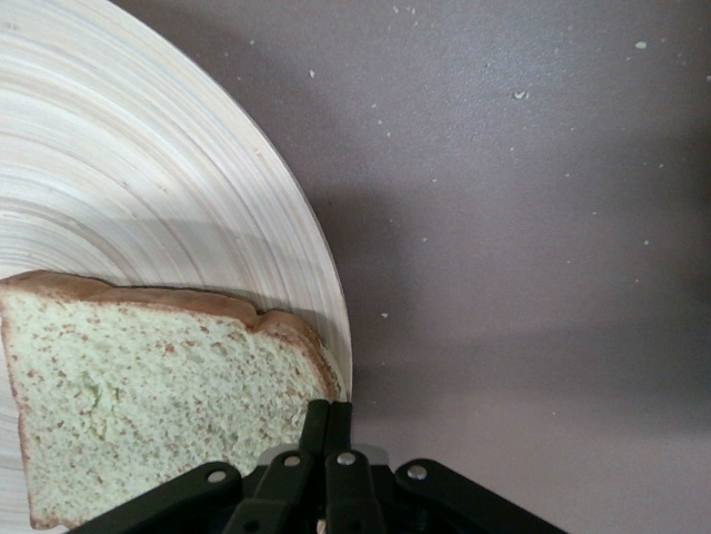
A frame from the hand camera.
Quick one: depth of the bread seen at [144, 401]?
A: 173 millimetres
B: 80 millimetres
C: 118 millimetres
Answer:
A
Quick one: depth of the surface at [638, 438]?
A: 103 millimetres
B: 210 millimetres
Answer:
B
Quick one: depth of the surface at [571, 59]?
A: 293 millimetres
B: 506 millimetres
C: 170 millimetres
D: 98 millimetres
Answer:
C
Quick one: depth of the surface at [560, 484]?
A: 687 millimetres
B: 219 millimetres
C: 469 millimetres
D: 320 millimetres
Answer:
B
